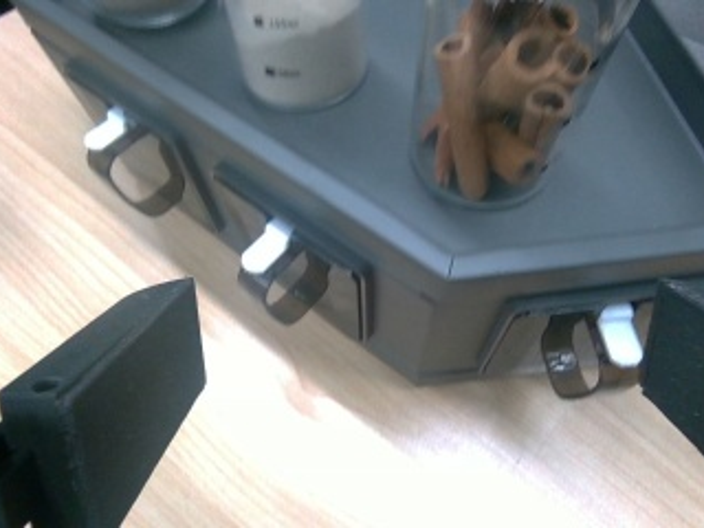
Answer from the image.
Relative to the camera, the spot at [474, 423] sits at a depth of 25.4 centimetres.
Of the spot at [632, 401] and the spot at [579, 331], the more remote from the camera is the spot at [632, 401].
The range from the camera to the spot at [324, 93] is 20.1 centimetres.
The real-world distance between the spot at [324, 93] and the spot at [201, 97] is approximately 4.9 centimetres.
